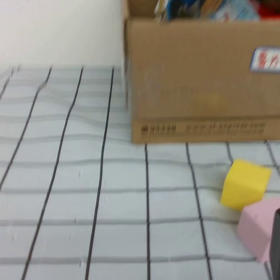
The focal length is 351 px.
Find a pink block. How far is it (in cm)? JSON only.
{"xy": [260, 224], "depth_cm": 28.1}
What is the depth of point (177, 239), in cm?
30.6
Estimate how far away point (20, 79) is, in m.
0.508
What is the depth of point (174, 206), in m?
0.336
